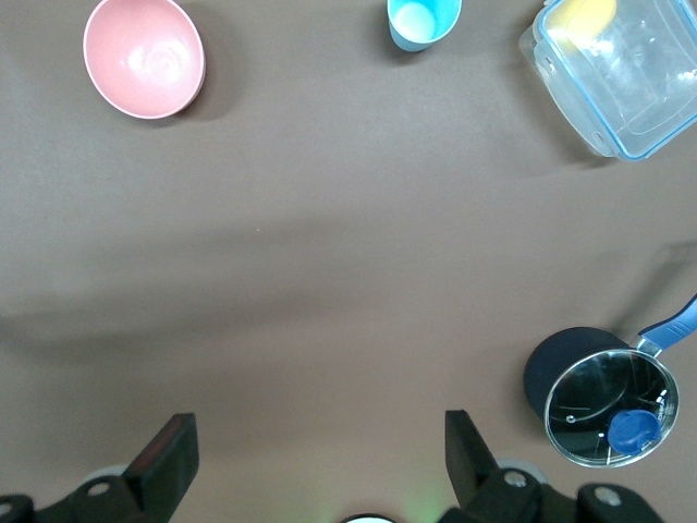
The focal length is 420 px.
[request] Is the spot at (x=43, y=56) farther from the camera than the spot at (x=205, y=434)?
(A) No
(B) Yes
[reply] (A) No
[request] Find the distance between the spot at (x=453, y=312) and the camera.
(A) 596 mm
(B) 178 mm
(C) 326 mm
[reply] (A) 596 mm
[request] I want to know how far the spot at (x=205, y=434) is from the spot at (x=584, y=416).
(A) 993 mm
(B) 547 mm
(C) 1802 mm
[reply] (B) 547 mm
